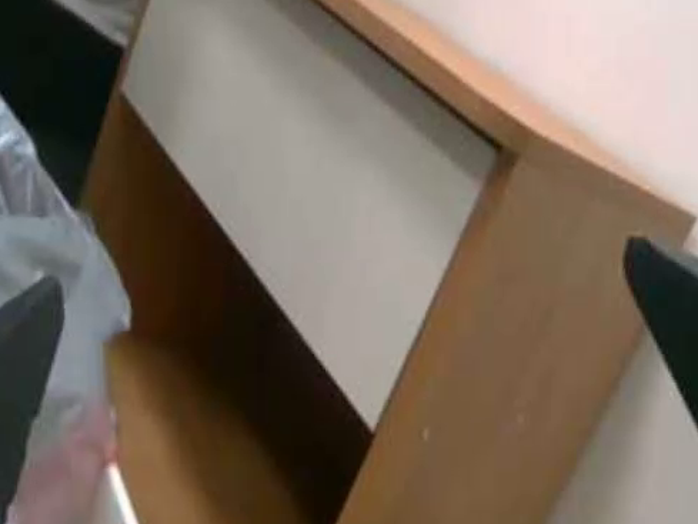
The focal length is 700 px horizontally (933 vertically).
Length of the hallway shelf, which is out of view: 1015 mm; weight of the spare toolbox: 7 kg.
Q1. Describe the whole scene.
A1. A tilted, slightly blurry close view shows a piece of wood-toned furniture with a pale front panel and an open space beneath it. A crinkled translucent plastic bag is at the left, and dark gripper fingertips show at both sides. A pale surface fills the upper right.

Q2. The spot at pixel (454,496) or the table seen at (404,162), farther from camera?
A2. The spot at pixel (454,496).

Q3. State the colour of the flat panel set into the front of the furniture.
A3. Off-white

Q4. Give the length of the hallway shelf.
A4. The hallway shelf is 1015 mm long.

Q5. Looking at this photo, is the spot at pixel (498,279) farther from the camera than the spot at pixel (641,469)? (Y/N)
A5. N.

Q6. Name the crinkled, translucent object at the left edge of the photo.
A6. A plastic bag

